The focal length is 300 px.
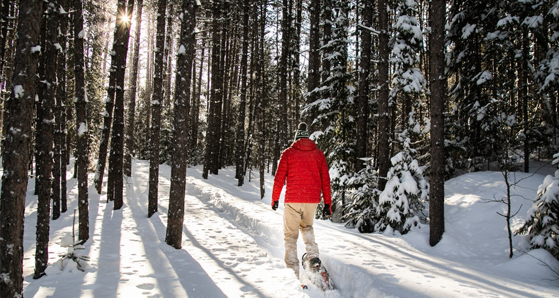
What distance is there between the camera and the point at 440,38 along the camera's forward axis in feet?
25.9

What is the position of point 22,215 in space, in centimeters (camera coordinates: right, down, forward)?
(-325, 84, 385)

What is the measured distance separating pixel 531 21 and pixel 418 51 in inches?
148

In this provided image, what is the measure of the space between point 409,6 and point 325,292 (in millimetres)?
10755

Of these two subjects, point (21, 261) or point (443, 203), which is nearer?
point (21, 261)

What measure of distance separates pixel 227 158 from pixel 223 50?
12461 millimetres

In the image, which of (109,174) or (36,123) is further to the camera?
(109,174)

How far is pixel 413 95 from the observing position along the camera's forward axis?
12.4 m

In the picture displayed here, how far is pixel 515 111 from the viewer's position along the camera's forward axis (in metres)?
15.1

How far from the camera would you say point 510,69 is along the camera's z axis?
13836mm

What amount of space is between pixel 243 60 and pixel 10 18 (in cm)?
1403

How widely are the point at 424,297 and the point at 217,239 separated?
17.8 ft

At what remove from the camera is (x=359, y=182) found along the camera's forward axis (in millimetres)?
10500

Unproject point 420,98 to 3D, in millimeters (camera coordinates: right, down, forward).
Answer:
(6025, -2168, 13023)

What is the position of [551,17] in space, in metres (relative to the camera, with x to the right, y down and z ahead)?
(10.22, -4.95, 11.41)

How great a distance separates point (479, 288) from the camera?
441cm

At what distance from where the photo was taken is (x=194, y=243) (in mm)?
7660

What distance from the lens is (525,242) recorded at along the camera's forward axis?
264 inches

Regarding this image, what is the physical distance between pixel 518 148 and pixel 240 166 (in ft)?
48.3

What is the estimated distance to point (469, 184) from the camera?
11578 millimetres

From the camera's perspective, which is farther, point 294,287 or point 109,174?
point 109,174

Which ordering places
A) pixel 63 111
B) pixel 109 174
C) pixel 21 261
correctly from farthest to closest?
pixel 109 174, pixel 63 111, pixel 21 261

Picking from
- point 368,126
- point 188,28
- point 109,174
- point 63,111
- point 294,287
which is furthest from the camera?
point 368,126
